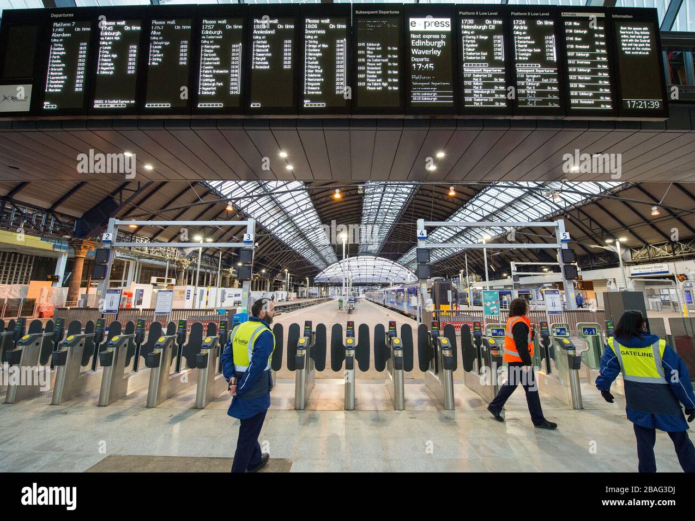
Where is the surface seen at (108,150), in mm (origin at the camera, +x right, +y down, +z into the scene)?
(-4034, -1866, 4744)

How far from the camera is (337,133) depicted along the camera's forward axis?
4.16 m

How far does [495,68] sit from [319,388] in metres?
5.99

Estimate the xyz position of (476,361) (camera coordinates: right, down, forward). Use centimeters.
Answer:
(332, 260, 719)

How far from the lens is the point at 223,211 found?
25408 mm

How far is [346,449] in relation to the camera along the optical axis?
3.07 metres

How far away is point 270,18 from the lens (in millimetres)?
4152

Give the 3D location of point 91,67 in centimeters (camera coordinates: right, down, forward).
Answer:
(-370, -280, 408)

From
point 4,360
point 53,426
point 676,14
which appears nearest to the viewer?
point 53,426

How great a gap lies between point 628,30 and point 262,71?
17.6 feet

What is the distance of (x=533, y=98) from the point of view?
3.94m

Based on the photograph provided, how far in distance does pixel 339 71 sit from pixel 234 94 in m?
1.52

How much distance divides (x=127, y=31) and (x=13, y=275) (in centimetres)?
2799

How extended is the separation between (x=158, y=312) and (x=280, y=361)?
521 centimetres

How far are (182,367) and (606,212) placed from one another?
32.4 metres

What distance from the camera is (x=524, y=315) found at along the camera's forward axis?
386cm

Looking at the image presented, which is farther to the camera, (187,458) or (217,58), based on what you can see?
(217,58)

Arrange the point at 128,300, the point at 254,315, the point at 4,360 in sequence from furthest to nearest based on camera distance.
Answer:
the point at 128,300
the point at 4,360
the point at 254,315

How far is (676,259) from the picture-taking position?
2302 cm

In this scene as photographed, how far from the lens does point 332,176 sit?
586 cm

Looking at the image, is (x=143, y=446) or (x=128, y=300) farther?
(x=128, y=300)

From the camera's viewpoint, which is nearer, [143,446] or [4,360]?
[143,446]

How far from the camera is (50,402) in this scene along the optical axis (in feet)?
14.9
